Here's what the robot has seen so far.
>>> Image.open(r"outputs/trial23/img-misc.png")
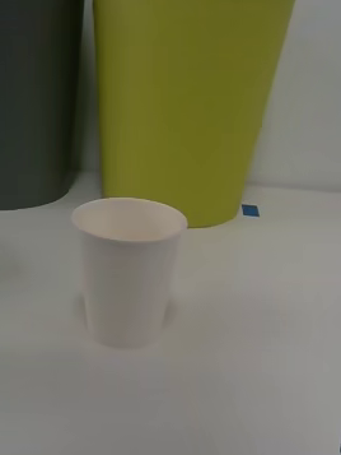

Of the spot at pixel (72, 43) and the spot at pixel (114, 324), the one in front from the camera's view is the spot at pixel (114, 324).
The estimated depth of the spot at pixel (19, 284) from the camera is 0.391 m.
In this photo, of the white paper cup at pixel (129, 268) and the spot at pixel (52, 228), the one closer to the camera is the white paper cup at pixel (129, 268).
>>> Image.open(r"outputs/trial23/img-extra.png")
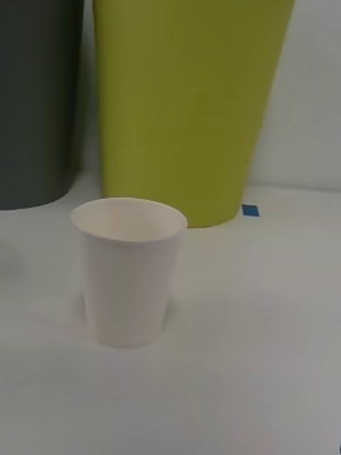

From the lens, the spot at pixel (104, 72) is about 0.496 m away.
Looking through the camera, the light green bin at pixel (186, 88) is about 0.465 m away.
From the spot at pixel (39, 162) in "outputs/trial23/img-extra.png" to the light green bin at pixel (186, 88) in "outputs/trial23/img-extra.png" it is 0.176 m.
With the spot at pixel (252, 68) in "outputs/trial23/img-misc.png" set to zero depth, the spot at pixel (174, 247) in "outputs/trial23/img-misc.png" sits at -0.175 m.
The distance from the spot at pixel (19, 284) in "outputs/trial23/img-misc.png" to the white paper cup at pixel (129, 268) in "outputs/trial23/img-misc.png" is 0.142 m.
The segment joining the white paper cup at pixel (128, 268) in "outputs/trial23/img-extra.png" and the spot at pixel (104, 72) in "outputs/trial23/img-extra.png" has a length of 0.272 m.
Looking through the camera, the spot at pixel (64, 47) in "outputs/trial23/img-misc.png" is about 0.506 m away.
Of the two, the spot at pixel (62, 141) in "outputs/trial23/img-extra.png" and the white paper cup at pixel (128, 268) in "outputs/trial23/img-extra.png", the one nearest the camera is the white paper cup at pixel (128, 268) in "outputs/trial23/img-extra.png".
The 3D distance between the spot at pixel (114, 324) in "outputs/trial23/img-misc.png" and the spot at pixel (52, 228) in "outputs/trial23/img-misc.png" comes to 0.211 m.
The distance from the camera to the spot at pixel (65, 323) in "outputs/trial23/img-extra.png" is 0.346 m.
